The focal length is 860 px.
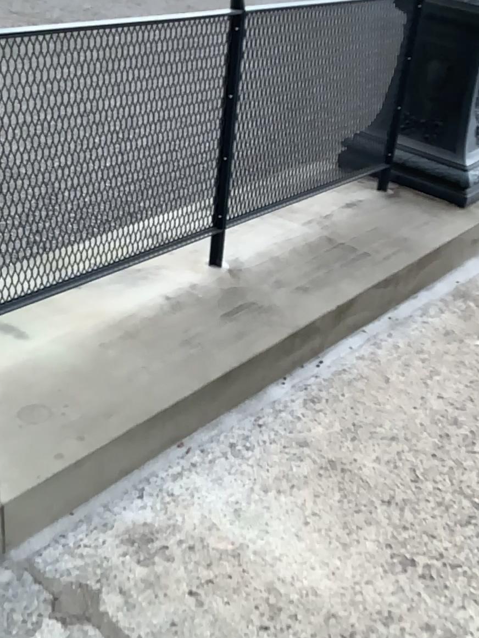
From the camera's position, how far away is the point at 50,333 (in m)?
2.39

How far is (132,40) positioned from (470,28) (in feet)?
5.63

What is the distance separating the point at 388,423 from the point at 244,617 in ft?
2.74

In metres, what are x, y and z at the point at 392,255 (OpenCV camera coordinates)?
(0.55, -0.23, 3.07)

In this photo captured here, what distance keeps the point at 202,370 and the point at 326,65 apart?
4.10 feet

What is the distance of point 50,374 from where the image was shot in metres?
2.22

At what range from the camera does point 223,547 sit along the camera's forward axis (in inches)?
76.9

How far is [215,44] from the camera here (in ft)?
7.99

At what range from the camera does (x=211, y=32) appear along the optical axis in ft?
7.85

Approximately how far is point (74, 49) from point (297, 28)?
3.03 feet

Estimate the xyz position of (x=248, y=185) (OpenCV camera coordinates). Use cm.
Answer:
(3, -45, 286)

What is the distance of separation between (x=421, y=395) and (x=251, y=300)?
592mm

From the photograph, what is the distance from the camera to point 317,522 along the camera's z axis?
2054 millimetres

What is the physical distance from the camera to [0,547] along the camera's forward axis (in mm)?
1854

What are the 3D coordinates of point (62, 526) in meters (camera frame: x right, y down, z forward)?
(-0.40, 0.47, 1.97)

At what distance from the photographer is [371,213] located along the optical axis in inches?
133

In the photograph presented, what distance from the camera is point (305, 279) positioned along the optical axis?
9.33 feet
